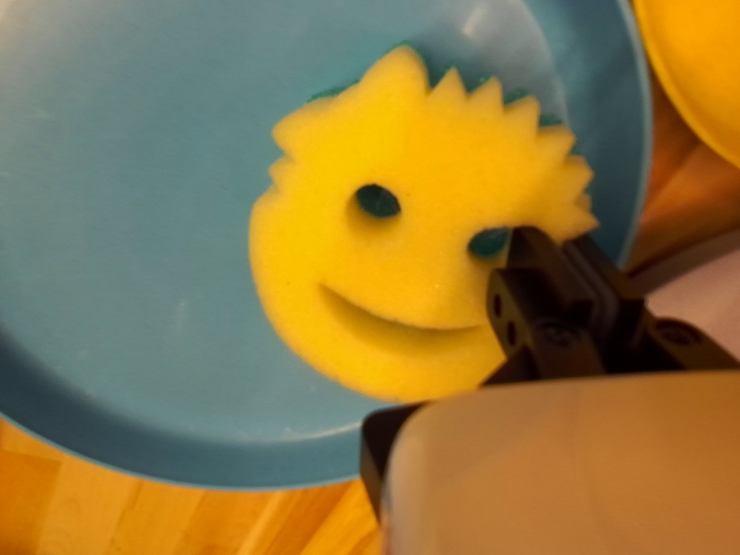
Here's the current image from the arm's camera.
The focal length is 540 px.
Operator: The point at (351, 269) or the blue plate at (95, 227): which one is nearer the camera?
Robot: the point at (351, 269)
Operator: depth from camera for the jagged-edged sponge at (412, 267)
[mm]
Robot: about 161 mm
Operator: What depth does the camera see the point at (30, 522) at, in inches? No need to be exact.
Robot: about 11 in
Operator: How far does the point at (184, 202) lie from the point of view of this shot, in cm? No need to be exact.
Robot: about 19 cm
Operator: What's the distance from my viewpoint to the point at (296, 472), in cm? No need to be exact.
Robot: about 24 cm
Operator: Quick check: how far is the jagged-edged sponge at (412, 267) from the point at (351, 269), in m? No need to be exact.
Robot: about 0.02 m
